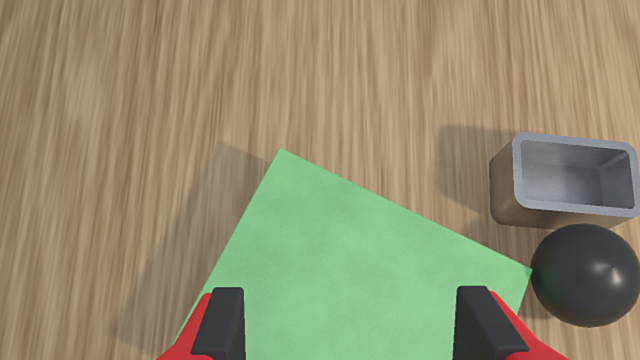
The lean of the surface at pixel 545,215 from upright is 0 deg.
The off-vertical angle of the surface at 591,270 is 67 deg.
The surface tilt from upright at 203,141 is 90 deg.
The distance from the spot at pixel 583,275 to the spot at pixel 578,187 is 101 millimetres.
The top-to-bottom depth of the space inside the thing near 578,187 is 38 millimetres.
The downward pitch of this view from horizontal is 70 deg.
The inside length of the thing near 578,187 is 76 millimetres.
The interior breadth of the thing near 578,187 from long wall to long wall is 42 millimetres.
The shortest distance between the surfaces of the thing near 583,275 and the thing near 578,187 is 5 millimetres.
